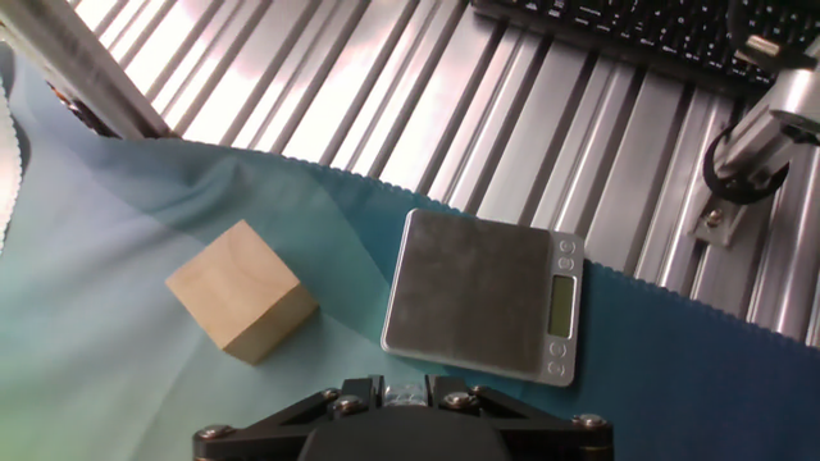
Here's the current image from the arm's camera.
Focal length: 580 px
To fit around the wooden block @ (241, 307), the fingers should spread 2 in.
Between the wooden block @ (241, 307) and the keyboard @ (615, 31), the one more in the foreground is the wooden block.
